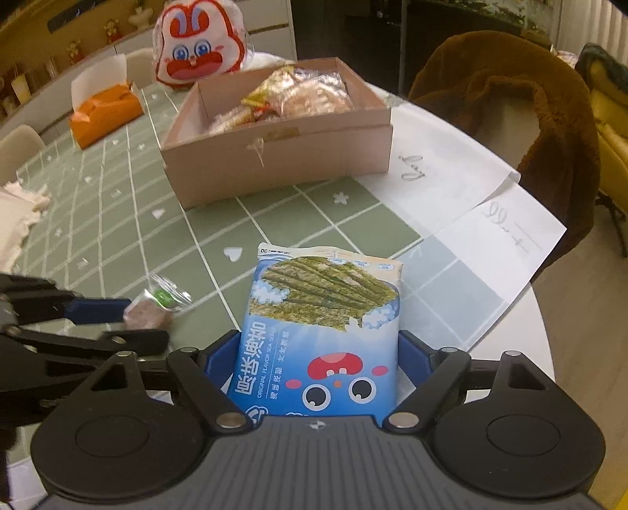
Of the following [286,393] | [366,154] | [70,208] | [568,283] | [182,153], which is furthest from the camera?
[568,283]

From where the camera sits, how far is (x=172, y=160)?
214 millimetres

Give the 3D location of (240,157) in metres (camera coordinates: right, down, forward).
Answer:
(-0.064, -0.090, 0.227)

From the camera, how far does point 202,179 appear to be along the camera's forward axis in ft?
0.773

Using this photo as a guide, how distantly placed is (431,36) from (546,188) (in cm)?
188.9

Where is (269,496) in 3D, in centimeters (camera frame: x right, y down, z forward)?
(-0.8, 3.7, 3.6)

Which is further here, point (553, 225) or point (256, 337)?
point (553, 225)

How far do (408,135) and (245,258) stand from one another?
0.754 ft

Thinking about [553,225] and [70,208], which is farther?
[70,208]

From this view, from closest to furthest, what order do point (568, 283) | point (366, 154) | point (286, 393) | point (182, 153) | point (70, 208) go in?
point (286, 393) < point (182, 153) < point (366, 154) < point (70, 208) < point (568, 283)

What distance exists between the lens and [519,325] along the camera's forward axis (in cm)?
16.7

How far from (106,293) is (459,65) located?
2.503ft

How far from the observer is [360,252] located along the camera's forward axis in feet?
0.694

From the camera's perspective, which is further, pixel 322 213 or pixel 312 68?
pixel 312 68

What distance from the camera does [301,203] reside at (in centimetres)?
24.7

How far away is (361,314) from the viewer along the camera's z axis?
0.448 ft

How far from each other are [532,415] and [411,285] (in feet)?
0.485

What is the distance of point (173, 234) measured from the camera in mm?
240

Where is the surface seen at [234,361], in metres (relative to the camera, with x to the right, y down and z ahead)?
(-0.036, 0.043, 0.122)

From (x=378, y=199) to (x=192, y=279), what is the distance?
16.5 centimetres

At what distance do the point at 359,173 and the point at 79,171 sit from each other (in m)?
0.463

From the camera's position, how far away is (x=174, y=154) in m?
0.211

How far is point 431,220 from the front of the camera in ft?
0.744
